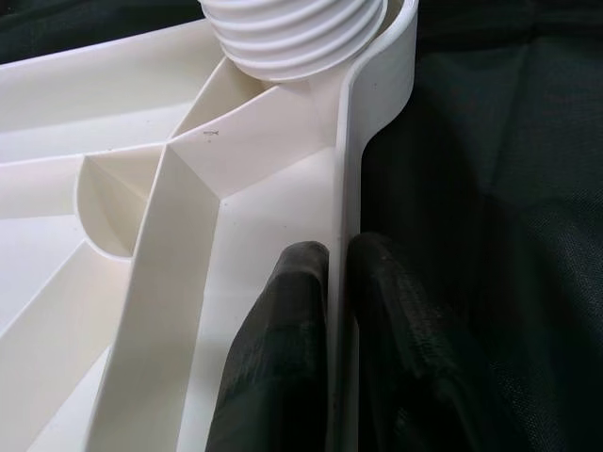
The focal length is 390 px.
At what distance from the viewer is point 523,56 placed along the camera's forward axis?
0.14 meters

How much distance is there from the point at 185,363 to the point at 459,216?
99 mm

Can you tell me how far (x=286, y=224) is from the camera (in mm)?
145

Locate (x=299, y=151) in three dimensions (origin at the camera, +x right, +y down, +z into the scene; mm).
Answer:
(-2, -29, 149)

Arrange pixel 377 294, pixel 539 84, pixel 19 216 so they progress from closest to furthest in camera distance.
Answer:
1. pixel 377 294
2. pixel 539 84
3. pixel 19 216

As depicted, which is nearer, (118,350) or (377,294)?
(377,294)

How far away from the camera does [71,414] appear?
0.13 metres

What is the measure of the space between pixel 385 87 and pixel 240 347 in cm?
9.0

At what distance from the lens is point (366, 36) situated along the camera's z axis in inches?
4.06

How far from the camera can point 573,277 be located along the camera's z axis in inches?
3.82

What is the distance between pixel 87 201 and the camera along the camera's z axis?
0.15 metres

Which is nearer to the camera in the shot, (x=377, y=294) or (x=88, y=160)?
(x=377, y=294)

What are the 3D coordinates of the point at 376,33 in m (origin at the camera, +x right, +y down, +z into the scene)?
(0.020, -0.054, 0.107)

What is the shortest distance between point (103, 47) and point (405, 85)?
0.14 meters

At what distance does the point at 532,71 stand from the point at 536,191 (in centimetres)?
4.9

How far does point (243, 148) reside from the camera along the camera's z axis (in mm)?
144

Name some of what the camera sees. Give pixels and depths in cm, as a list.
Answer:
- threaded collar [297,38]: 10.0 cm

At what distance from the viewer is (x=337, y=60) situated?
10.5cm
